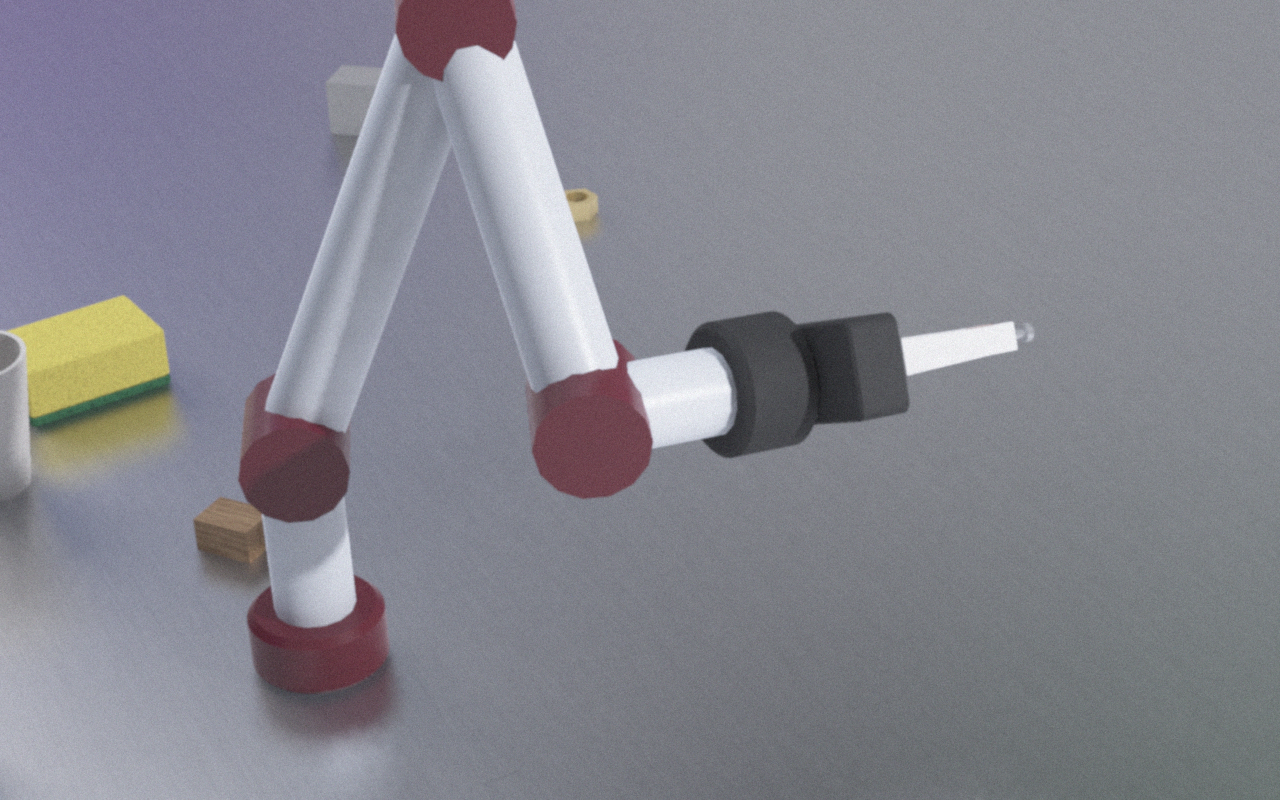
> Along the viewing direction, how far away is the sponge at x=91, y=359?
1.65 meters
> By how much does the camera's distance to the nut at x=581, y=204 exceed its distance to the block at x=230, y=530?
0.37 meters
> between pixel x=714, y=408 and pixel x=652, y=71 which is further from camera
pixel x=652, y=71
